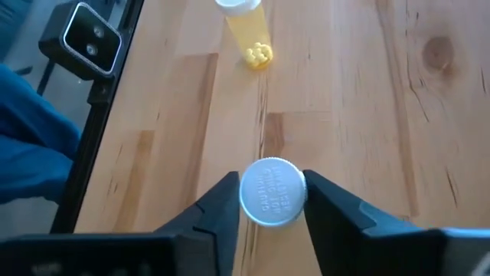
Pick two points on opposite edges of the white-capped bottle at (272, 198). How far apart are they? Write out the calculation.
Actual size: about 2.6 cm
Edge pixels: (272, 157), (272, 226)
Apparent size = 226 - 157 = 69 px
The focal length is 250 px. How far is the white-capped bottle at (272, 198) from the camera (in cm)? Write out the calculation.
Distance from the camera = focal length * actual size / apparent size = 250 * 2.6 / 69 = 9.4 cm
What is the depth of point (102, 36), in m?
0.205
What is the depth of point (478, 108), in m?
0.142
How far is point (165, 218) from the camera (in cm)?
16.9
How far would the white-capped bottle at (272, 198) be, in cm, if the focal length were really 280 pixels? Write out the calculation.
Distance from the camera = focal length * actual size / apparent size = 280 * 2.6 / 69 = 10.6 cm
